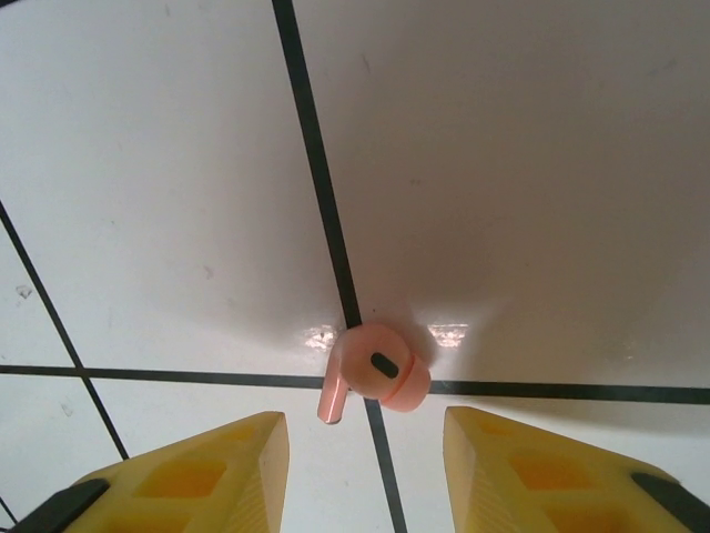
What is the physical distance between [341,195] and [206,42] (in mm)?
39

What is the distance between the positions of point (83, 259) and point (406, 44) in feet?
0.34

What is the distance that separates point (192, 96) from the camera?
91 mm

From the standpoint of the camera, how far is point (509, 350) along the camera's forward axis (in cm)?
9.2

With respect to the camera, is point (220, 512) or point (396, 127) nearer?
point (220, 512)

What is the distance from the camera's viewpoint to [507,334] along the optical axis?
91mm

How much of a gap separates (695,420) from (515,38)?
8.0 cm

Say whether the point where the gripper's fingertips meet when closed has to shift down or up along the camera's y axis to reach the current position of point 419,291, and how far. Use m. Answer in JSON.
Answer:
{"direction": "up", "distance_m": 0.030}

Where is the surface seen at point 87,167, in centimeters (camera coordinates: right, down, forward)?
(-6.6, -2.6, 10.7)

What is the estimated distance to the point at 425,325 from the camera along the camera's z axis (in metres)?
0.10

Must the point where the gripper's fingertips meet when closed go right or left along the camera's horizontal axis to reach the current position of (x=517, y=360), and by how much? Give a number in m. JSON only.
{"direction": "right", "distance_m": 0.032}

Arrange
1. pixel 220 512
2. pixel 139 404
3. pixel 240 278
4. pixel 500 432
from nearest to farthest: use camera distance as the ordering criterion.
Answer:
pixel 220 512
pixel 500 432
pixel 240 278
pixel 139 404

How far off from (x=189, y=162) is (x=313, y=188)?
0.099ft

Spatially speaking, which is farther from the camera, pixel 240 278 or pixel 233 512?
pixel 240 278

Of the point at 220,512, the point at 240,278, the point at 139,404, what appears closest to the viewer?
the point at 220,512

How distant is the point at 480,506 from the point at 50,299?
0.438ft

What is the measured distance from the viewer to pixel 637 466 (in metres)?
0.06

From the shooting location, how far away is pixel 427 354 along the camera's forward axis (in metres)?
0.10

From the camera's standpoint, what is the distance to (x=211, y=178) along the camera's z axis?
0.10 m

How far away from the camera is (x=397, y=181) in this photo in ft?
0.28

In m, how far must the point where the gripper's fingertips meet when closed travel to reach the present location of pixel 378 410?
0.02

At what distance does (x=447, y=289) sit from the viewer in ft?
0.30

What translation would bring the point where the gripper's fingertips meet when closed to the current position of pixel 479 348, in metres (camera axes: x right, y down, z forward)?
(0.025, -0.018, 0.001)

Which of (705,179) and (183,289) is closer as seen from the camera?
(705,179)

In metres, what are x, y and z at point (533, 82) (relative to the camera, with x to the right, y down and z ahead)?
(0.029, -0.031, 0.071)

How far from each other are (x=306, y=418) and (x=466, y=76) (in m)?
0.09

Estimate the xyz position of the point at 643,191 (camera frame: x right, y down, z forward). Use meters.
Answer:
(0.048, -0.013, 0.072)
